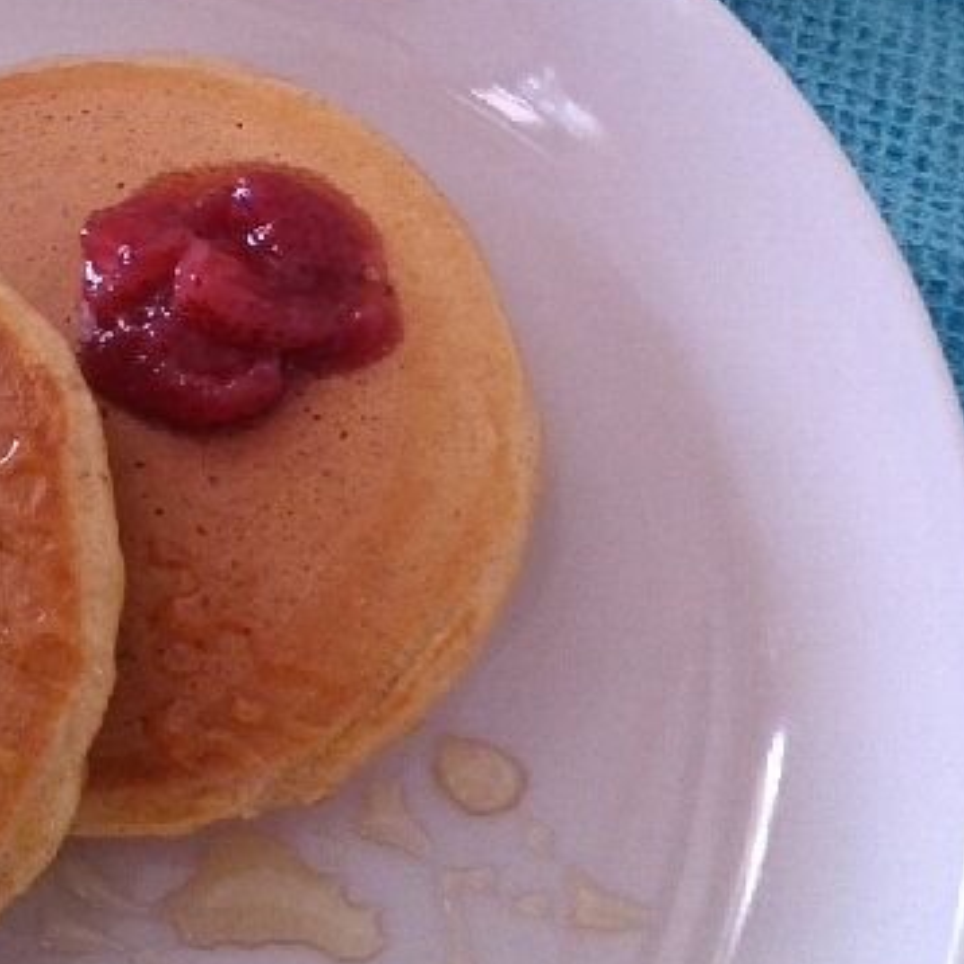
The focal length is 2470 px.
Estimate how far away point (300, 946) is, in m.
0.319
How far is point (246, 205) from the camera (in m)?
0.339
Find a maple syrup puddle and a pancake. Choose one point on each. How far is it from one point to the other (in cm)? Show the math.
Maple syrup puddle: pixel (267, 900), depth ≈ 32.2 cm
Pancake: pixel (267, 507), depth ≈ 33.0 cm
Offset across the image ≈ 5.1 cm
Depth offset = 33.0 − 32.2 = 0.8 cm
Total distance = √(offset across the image² + depth offset²) = √(5.1² + 0.8²) = 5.2 cm
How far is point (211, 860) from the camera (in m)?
0.325
